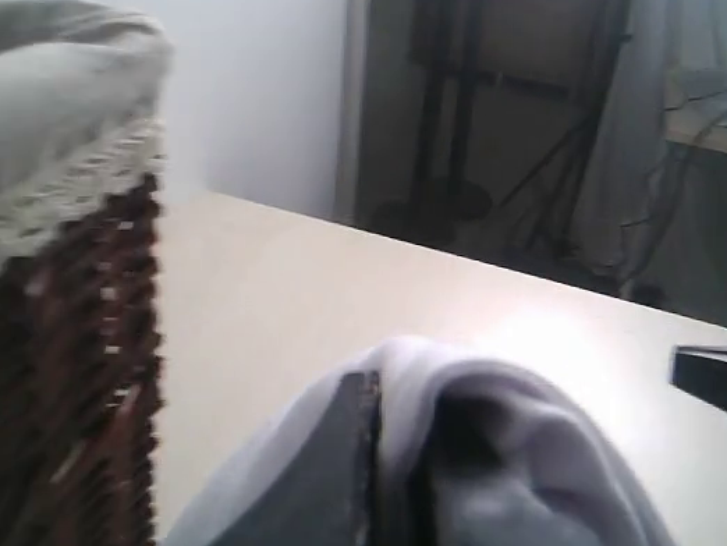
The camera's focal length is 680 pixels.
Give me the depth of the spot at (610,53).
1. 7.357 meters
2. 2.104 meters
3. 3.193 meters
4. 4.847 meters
2. 2.104 meters
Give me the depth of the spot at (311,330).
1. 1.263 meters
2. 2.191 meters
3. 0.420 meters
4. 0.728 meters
4. 0.728 meters
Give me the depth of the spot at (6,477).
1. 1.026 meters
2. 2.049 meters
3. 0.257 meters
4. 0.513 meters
3. 0.257 meters
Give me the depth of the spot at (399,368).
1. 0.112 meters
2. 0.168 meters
1. 0.112 meters
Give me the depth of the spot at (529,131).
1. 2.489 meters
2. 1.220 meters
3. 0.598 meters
1. 2.489 meters
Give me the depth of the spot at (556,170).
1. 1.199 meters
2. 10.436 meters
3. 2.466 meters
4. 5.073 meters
3. 2.466 meters
